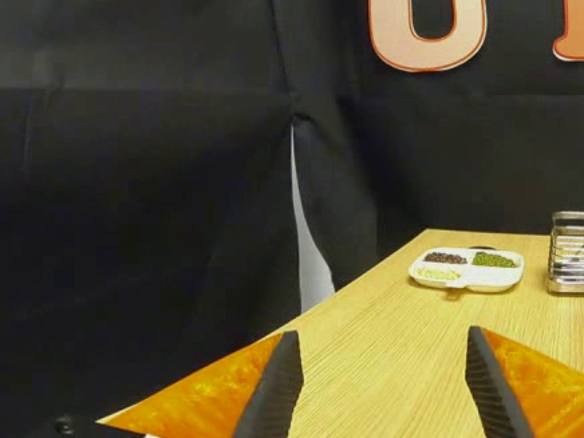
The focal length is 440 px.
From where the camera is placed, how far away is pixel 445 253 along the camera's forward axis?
2.139 ft

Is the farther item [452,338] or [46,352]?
[46,352]

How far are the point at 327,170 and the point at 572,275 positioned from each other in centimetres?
67.5

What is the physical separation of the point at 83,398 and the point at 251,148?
2.198ft

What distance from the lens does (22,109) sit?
521 millimetres

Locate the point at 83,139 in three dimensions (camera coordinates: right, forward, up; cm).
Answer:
(-33.2, 60.8, 12.4)

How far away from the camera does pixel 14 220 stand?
53.8cm

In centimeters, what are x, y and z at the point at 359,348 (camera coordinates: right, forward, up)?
(6.0, 39.8, -14.5)

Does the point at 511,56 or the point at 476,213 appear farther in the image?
the point at 476,213

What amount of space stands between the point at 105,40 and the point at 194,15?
23.3 centimetres

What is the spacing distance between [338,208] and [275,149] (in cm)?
23.1

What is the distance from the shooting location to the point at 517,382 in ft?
0.34

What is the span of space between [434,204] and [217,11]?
69.3 centimetres

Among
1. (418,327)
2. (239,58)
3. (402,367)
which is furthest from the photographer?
(239,58)

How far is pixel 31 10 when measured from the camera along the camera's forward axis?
0.50 m

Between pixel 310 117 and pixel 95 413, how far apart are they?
873 mm

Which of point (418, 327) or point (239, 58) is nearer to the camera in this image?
point (418, 327)

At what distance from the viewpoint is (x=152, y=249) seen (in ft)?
2.43

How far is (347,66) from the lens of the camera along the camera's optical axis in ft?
3.14

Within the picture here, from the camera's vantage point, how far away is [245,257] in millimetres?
927

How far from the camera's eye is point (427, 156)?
0.90 metres

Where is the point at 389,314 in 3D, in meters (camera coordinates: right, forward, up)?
(0.108, 0.478, -0.128)

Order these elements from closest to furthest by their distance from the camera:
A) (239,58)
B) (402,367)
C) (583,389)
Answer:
1. (583,389)
2. (402,367)
3. (239,58)
